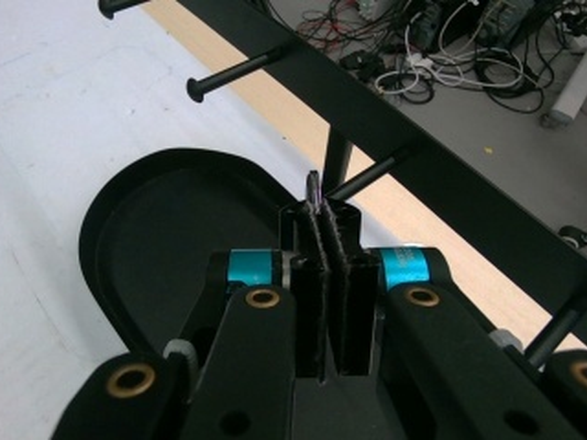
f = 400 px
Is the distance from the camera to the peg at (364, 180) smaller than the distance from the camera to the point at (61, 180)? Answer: Yes
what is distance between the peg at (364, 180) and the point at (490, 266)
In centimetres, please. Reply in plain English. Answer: About 27.9 cm.
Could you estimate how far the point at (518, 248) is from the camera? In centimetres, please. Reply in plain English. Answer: Roughly 12.3 cm from the viewpoint.
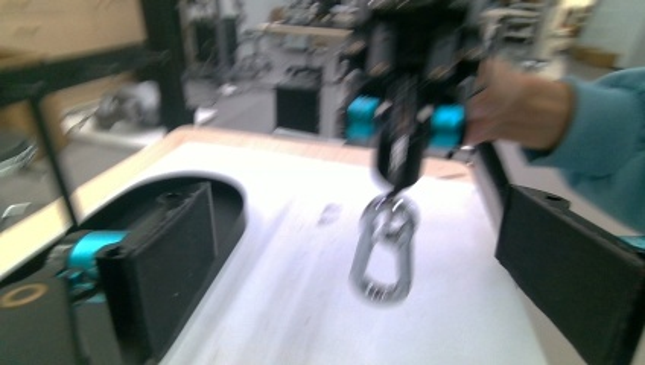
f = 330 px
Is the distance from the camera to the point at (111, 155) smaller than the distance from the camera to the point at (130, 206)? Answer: No
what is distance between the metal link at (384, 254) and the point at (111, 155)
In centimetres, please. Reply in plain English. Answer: About 201.9 cm.
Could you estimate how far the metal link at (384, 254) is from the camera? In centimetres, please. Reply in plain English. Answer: Roughly 37.3 cm from the viewpoint.
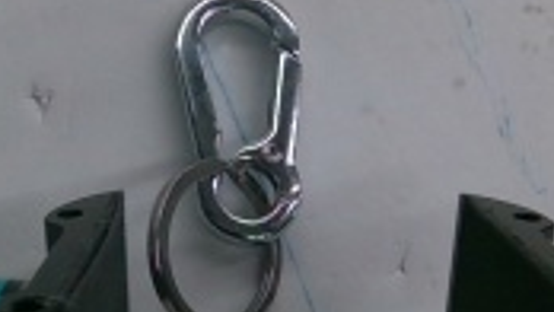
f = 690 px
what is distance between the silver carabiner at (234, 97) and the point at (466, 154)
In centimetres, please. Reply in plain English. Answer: About 4.9 cm.
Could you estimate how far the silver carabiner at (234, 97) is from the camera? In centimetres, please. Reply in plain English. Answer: Roughly 13.6 cm from the viewpoint.
